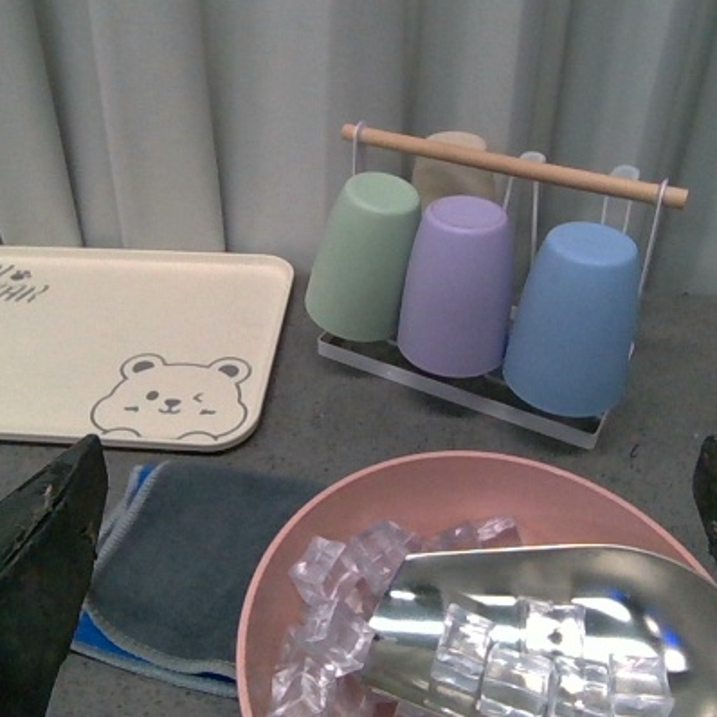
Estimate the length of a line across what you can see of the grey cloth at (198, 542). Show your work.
Real size ≈ 12.8 cm
Opposite edges: (153, 674), (225, 467)
Apparent size = √((225 - 153)² + (674 - 467)²) = 219 px
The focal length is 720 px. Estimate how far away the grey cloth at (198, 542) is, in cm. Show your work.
Depth = focal length · real size / apparent size = 720 · 12.8 / 219 = 42.1 cm
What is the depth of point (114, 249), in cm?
73.0
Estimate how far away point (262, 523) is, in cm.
42.5
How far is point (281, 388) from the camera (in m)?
0.563
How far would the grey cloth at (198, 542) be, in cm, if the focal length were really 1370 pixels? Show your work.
Depth = focal length · real size / apparent size = 1370 · 12.8 / 219 = 80.1 cm
